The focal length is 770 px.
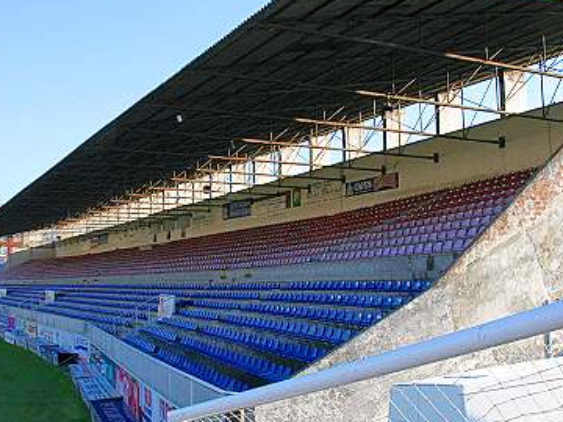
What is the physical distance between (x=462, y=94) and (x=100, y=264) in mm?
26419

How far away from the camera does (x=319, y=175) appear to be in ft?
78.1

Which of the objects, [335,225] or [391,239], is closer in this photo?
[391,239]

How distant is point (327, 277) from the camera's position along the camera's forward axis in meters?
17.1

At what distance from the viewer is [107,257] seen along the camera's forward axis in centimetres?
4232

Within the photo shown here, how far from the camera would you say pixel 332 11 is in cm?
1078

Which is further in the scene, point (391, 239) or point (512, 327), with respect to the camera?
point (391, 239)

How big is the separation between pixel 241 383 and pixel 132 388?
401cm

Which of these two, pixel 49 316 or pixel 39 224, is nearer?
pixel 49 316

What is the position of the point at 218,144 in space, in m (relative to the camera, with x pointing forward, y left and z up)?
(21.39, 1.76, 1.85)

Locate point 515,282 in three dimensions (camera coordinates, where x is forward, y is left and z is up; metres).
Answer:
(8.26, -2.49, -0.76)

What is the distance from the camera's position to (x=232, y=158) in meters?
22.9

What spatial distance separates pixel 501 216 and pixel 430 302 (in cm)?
120

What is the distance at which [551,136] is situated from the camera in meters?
15.8

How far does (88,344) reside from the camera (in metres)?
19.9

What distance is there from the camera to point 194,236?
113 feet

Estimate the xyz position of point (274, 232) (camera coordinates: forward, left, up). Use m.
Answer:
(24.94, 0.23, -0.68)

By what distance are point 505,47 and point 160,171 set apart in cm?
1336

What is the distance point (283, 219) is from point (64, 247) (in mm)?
32464

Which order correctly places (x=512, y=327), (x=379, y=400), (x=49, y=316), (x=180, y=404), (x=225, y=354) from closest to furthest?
(x=512, y=327) < (x=379, y=400) < (x=180, y=404) < (x=225, y=354) < (x=49, y=316)

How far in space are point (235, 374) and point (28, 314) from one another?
1890 centimetres

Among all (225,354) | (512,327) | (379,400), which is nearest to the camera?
(512,327)

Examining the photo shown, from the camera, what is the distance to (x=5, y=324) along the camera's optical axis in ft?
106
